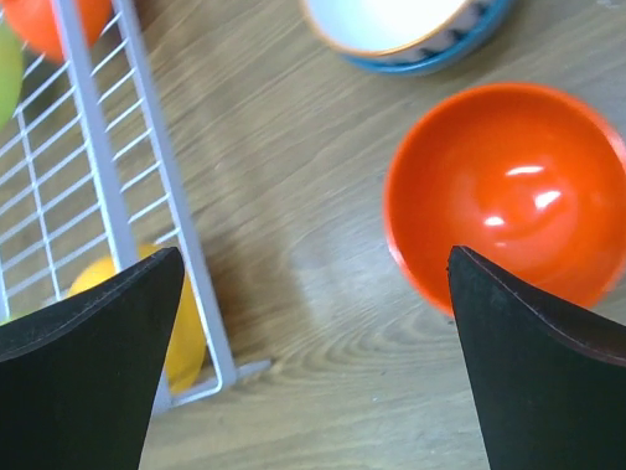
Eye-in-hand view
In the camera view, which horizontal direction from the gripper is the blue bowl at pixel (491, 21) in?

right

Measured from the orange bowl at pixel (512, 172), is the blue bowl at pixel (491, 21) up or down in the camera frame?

up

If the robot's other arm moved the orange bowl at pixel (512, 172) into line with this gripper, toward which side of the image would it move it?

left

